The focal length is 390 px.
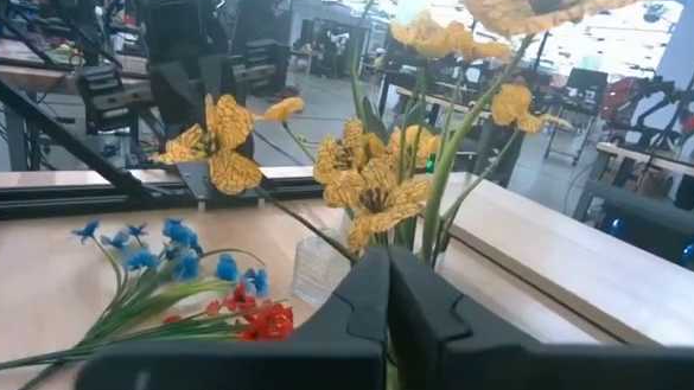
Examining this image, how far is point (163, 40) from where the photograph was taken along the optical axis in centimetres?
34.0

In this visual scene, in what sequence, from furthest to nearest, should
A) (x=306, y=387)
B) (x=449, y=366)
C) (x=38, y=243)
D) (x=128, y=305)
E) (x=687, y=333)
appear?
1. (x=38, y=243)
2. (x=128, y=305)
3. (x=687, y=333)
4. (x=449, y=366)
5. (x=306, y=387)

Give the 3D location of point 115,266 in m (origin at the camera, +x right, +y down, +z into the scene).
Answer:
(-0.283, 0.087, 0.465)

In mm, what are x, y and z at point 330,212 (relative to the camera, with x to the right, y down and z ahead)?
(-31, 33, 720)

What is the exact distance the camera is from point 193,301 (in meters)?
0.43

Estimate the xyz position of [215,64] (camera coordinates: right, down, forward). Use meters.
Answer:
(-0.122, -0.121, 0.352)

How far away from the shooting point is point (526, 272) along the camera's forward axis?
0.34m

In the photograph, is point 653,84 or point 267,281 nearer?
point 267,281

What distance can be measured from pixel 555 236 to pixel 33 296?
1.833ft

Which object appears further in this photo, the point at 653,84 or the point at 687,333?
the point at 653,84

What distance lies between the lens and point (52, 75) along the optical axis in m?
1.32

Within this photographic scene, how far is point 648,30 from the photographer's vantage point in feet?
9.92

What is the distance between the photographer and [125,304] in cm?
40.9

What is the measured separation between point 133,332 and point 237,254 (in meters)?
0.18

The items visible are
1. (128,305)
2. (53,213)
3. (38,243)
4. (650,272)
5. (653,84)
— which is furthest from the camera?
(653,84)

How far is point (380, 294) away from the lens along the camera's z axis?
71 mm

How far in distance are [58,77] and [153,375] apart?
1.69 metres

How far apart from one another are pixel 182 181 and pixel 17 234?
9.72 inches

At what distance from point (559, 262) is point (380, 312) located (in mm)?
349

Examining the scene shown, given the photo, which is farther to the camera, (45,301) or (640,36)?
(640,36)

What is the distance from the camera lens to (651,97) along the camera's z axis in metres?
2.45

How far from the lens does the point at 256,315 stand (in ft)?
1.29

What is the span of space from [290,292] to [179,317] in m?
0.13
